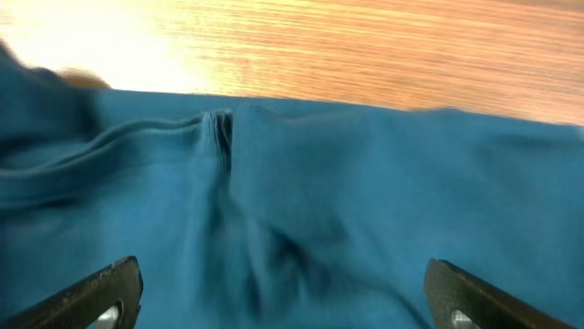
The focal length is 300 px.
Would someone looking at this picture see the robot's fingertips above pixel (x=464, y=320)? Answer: yes
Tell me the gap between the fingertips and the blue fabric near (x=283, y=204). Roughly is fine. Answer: 6 cm
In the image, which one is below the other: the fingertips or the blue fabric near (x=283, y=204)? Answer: the fingertips
